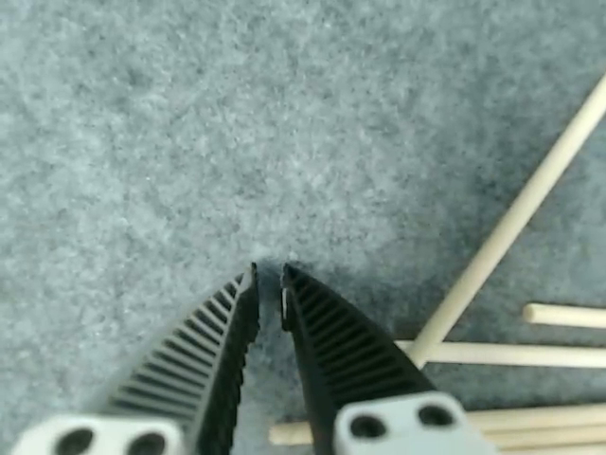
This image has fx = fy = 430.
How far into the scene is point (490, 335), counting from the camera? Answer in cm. About 12.3 cm.
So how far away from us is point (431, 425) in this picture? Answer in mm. Around 71 mm.
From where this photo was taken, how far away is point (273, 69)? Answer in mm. Close to 113 mm.
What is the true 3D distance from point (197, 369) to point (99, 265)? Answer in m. The distance is about 0.052 m.
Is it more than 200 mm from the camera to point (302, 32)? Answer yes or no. no
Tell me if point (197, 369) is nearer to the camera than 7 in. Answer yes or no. yes
